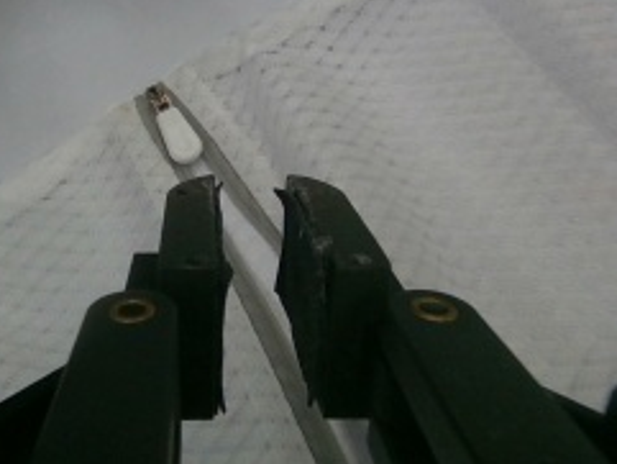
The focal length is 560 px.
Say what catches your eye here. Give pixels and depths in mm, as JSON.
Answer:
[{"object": "zipper", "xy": [241, 208], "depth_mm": 165}]

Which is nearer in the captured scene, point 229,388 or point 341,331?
point 341,331

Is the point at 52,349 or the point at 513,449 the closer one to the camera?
the point at 513,449

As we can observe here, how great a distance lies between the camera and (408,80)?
0.177m

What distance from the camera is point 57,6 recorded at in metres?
0.202

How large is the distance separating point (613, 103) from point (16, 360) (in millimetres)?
184

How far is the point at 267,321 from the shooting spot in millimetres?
151

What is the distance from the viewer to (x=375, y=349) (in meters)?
0.077

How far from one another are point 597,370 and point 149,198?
0.411 ft

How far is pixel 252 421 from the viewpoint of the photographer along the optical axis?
141mm

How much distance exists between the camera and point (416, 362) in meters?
0.065

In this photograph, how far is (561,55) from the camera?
0.176 metres

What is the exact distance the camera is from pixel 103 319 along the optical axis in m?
0.066

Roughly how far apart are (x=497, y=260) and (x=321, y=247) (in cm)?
9.0

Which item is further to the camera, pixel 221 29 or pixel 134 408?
pixel 221 29

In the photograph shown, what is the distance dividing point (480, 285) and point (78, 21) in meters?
0.167

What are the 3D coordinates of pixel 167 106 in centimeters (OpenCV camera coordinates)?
(-4.7, -4.2, 17.8)

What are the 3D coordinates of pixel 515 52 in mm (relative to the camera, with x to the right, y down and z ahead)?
(62, -55, 178)
